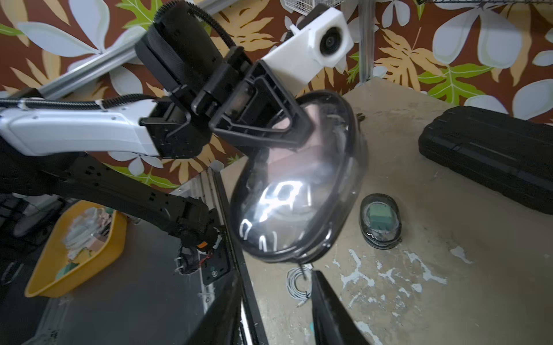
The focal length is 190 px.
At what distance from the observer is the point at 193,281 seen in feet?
1.59

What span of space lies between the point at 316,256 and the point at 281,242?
1.9 cm

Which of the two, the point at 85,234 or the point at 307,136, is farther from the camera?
the point at 85,234

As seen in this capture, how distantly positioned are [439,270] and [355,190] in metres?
0.38

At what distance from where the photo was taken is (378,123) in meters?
0.61

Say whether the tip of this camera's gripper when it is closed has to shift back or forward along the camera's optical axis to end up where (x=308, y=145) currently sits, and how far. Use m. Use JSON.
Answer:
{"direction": "forward", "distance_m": 0.019}

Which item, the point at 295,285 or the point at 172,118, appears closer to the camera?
the point at 172,118

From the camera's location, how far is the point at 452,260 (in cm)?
34.5

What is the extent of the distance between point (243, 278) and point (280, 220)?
41.8cm

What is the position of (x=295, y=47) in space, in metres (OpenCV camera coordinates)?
(0.018, -0.104, 0.173)

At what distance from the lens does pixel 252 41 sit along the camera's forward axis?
0.58 m

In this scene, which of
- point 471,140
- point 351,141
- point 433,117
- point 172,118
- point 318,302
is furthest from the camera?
point 433,117

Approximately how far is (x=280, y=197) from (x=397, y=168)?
48.6cm

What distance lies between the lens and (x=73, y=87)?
0.46 m

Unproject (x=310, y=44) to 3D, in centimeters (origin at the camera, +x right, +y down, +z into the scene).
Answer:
(3.0, -10.3, 16.8)

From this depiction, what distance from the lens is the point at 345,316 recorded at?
0.07 m

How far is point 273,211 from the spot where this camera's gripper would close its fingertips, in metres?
0.03

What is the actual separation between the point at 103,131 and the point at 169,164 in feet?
1.58

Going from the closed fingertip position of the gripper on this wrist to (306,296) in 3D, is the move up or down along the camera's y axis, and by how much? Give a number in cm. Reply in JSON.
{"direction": "down", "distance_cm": 17.8}

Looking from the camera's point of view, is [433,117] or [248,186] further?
[433,117]

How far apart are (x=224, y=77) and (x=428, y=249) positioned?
1.457 ft

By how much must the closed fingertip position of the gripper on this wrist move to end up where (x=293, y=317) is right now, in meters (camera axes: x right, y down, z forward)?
(0.034, 0.212, 0.279)

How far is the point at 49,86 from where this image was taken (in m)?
0.44

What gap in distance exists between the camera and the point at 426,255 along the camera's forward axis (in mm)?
362

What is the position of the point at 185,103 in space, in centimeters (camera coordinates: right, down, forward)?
(-10.5, -7.5, 22.8)

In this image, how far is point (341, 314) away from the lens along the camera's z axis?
6.7 cm

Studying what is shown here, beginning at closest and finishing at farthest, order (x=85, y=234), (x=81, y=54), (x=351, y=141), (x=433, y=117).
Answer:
(x=351, y=141) → (x=81, y=54) → (x=433, y=117) → (x=85, y=234)
